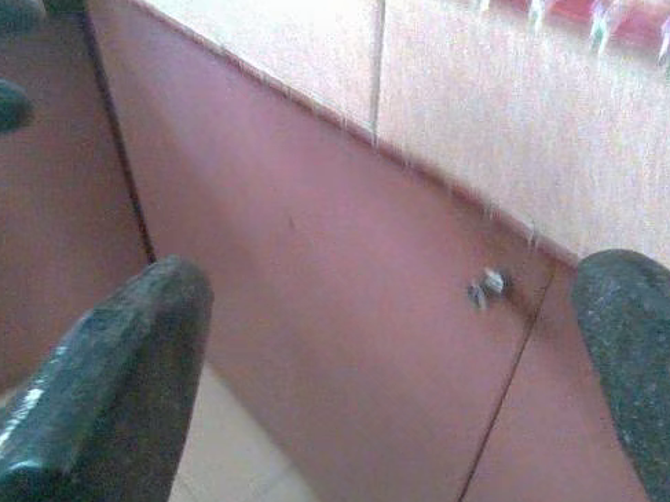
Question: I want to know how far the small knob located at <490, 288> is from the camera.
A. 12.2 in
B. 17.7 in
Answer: A. 12.2 in

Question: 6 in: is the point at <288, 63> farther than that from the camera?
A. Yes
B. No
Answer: A. Yes

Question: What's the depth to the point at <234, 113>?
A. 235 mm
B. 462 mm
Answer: B. 462 mm

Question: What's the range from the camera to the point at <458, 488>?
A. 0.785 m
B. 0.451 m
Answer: B. 0.451 m

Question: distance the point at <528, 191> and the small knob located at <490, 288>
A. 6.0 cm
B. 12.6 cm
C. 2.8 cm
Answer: B. 12.6 cm

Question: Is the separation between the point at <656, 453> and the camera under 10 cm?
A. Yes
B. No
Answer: A. Yes

